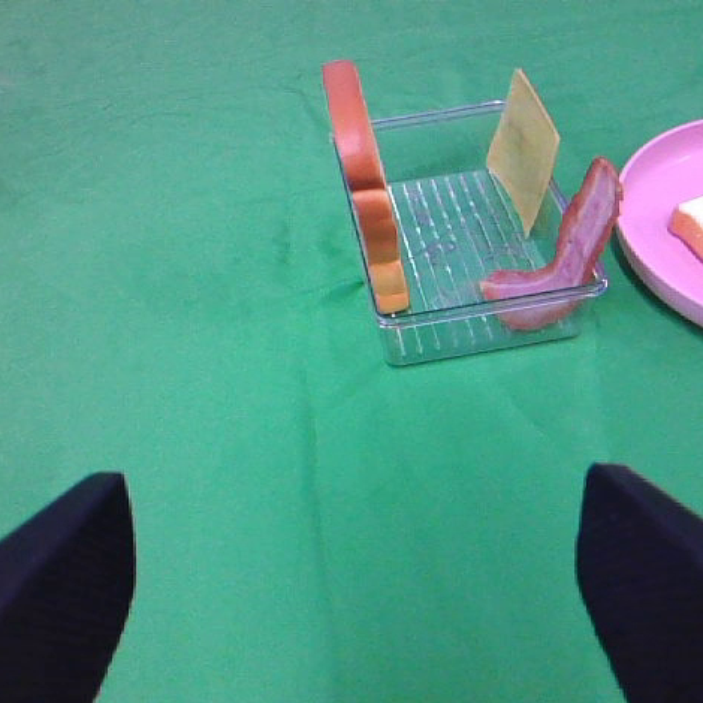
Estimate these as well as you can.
- Which direction in the picture, right or left, would the bacon strip seen at x=590, y=217 travel if it were pushed directly away from the gripper? Answer in JSON.
- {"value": "right"}
- Would tapping the green cloth seen at x=124, y=290 from the left move it closer to the middle of the image? Answer in JSON.
- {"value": "yes"}
- Panning which way, left or right, would be a mistake if you want the green cloth seen at x=124, y=290 centred in the shot? Answer in JSON.
- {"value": "right"}
